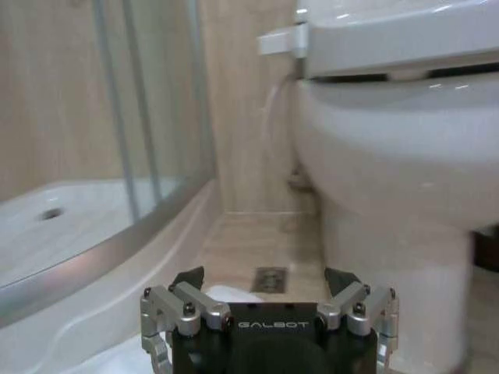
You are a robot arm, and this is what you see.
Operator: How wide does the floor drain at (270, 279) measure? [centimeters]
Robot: roughly 10.3 centimeters
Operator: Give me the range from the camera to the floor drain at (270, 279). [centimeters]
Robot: roughly 79.7 centimeters
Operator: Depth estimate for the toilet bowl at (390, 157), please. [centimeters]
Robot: roughly 33.0 centimeters
